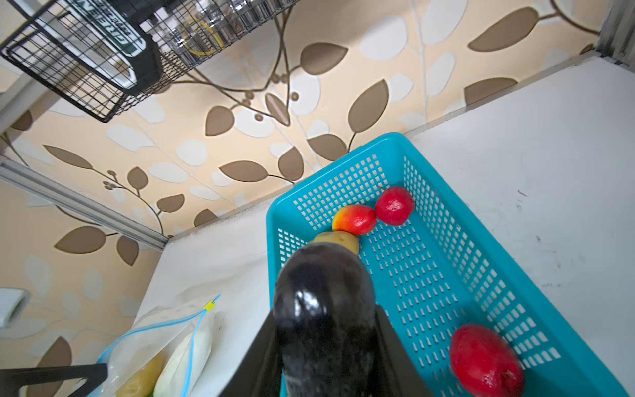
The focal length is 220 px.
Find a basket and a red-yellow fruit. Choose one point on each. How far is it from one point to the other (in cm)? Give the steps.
Basket: pixel (448, 280), depth ≈ 30.6 cm
Red-yellow fruit: pixel (356, 218), depth ≈ 37.5 cm
Gap across the image ≈ 13.7 cm
Depth gap = 37.5 - 30.6 = 6.9 cm
Total distance = √(gap across the image² + depth gap²) = √(13.7² + 6.9²) = 15.3 cm
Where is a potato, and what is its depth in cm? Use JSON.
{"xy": [342, 236], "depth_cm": 36.8}
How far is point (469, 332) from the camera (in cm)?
23.0
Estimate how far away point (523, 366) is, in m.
0.22
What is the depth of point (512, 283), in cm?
19.4
